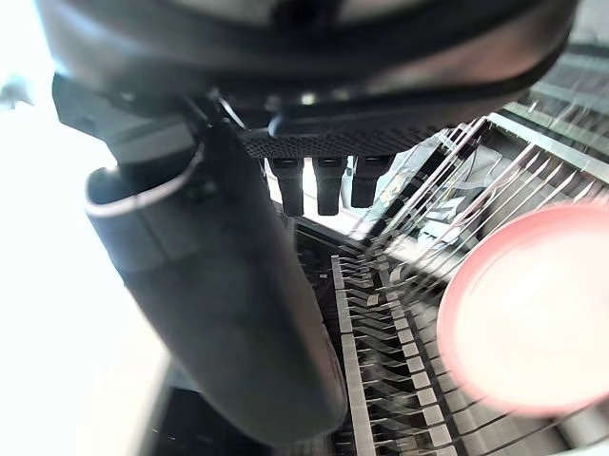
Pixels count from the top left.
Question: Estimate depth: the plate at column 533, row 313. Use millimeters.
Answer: 272 millimeters.

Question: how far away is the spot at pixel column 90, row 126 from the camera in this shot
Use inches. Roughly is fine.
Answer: 2 inches.

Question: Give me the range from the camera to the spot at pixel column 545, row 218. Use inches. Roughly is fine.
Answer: 10 inches.

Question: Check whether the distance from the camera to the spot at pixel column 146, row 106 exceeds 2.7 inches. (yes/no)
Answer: No.

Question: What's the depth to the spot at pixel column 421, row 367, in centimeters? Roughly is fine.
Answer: 43 centimeters.

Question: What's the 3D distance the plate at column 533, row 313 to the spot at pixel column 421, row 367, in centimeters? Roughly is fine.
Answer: 21 centimeters.

